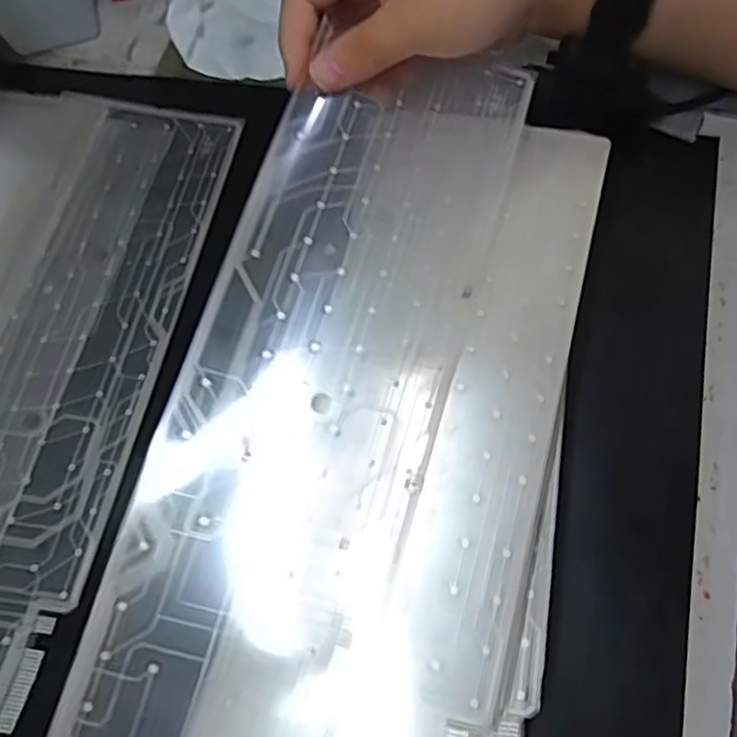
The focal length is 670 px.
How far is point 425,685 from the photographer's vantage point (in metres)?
0.268

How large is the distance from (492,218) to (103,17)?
0.320 m

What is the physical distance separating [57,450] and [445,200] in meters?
0.229

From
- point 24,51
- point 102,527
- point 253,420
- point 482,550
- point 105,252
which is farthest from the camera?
point 24,51

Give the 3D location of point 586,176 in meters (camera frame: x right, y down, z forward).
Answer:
(0.115, -0.100, 0.324)

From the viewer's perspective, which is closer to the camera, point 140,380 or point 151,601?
point 151,601

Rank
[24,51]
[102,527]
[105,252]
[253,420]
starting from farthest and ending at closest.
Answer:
1. [24,51]
2. [105,252]
3. [102,527]
4. [253,420]

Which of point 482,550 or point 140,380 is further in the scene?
point 140,380

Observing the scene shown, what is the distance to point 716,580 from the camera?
279 mm

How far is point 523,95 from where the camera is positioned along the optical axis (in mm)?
330

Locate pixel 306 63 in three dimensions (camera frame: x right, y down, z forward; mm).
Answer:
(-25, -143, 314)

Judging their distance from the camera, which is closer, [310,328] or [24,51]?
[310,328]

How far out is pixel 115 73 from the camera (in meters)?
0.460

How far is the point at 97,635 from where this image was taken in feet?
0.969

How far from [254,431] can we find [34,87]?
296 millimetres

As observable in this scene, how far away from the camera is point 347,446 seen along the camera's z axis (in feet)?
0.995

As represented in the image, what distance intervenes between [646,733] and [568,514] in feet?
0.308

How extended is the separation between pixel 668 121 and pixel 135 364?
0.325 meters

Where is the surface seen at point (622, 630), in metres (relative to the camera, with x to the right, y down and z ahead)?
(0.114, 0.115, 0.284)

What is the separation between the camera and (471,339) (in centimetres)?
30.8

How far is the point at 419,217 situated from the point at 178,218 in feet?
0.509

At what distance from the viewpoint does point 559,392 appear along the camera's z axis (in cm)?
28.8

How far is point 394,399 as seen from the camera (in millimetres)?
307
